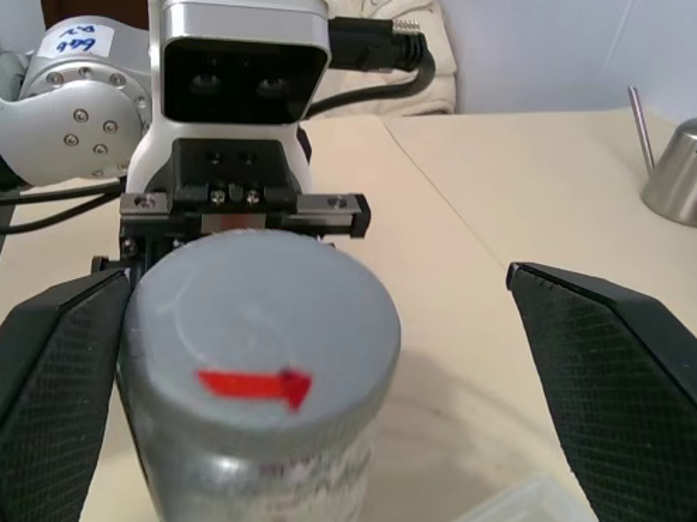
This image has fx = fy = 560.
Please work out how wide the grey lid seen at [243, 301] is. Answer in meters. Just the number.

0.046

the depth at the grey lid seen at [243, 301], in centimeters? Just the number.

9.8

